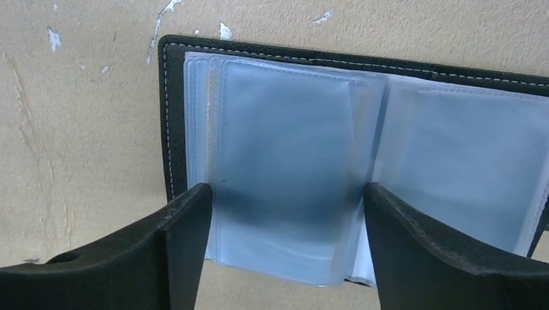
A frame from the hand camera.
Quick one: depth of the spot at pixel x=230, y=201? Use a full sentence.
The estimated depth of the spot at pixel x=230, y=201 from the camera is 6.1in.
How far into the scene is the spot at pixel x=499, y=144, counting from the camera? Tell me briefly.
The camera depth at the spot at pixel x=499, y=144 is 5.1in.
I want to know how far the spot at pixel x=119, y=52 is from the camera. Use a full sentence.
Seen from the camera, the spot at pixel x=119, y=52 lies at a depth of 5.8in.
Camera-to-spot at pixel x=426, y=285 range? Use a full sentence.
From the viewpoint of this photo, the spot at pixel x=426, y=285 is 3.2in away.
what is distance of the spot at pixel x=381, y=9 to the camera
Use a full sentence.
The picture puts the spot at pixel x=381, y=9 at a depth of 4.9in.
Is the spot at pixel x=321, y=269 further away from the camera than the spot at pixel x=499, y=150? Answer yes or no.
Yes
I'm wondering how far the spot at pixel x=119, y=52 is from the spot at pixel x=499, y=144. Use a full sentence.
The Euclidean distance from the spot at pixel x=499, y=144 to the spot at pixel x=119, y=52 measures 5.9in.
